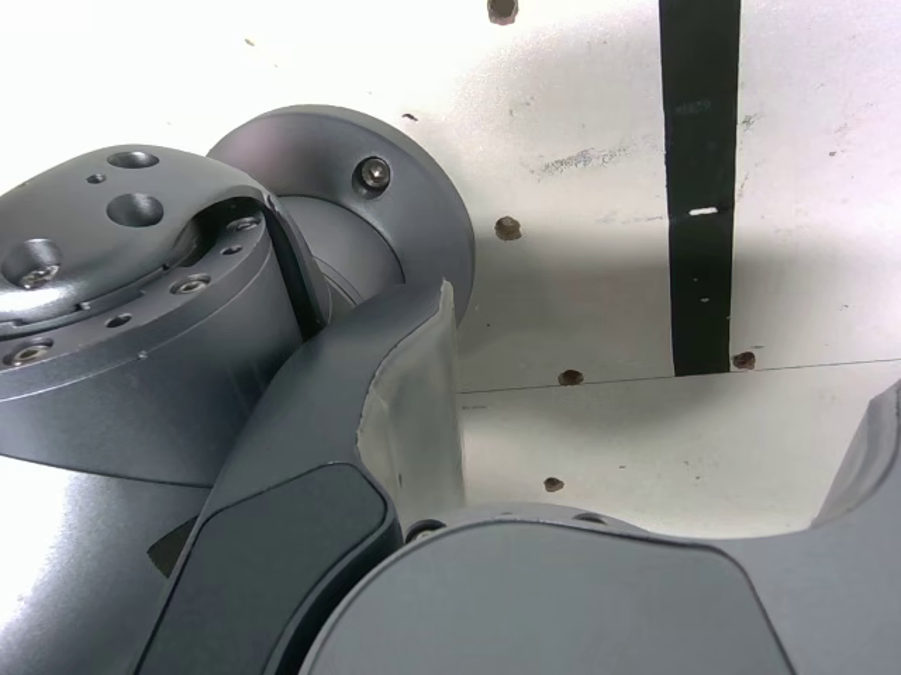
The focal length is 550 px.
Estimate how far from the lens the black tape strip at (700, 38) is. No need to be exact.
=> The depth is 15 centimeters.
